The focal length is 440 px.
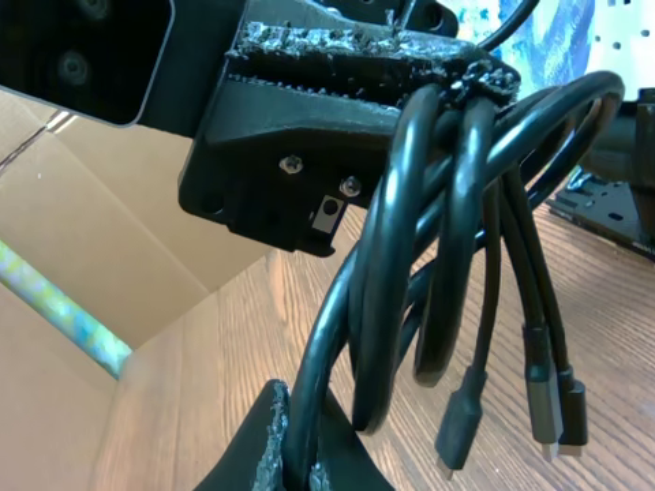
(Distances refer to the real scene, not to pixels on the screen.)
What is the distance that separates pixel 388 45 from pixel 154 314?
923mm

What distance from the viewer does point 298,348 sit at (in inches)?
24.30

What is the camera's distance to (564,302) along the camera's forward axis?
17.30 inches

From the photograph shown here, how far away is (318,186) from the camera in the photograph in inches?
6.22

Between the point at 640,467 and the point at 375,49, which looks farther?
the point at 640,467

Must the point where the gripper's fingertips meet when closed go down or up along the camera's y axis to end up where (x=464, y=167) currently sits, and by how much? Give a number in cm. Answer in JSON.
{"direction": "up", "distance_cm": 4.6}

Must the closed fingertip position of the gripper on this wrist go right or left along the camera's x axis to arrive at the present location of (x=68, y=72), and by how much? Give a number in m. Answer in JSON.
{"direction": "left", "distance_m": 0.065}

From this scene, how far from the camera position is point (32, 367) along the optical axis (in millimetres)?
695

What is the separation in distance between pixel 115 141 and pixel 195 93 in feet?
2.362

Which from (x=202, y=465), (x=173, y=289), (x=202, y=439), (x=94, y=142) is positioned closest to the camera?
(x=202, y=465)

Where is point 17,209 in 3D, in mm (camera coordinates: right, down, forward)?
(-559, -65, 765)

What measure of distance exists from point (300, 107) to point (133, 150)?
0.764 metres

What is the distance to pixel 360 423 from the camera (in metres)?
0.072

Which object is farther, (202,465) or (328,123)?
(202,465)

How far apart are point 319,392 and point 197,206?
0.292ft

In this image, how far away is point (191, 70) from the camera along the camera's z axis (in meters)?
0.134

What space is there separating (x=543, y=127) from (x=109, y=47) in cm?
11.2

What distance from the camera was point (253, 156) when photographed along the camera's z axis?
143mm

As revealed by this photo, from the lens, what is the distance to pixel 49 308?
83.1 cm

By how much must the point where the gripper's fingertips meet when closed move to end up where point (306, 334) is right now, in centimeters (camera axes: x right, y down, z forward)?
(-2.5, 9.3, 53.6)

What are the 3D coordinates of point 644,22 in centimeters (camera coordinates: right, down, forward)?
(20.8, -14.6, 30.0)

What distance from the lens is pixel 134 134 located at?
0.765 meters

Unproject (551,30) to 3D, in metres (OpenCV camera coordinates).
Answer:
(0.427, -0.410, 0.864)

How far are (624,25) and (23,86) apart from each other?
35.7 centimetres

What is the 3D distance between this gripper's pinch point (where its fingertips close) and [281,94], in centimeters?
7.2

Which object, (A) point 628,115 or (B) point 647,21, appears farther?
(A) point 628,115

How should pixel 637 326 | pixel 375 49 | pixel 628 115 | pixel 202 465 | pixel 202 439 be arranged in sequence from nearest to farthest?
1. pixel 375 49
2. pixel 628 115
3. pixel 637 326
4. pixel 202 465
5. pixel 202 439
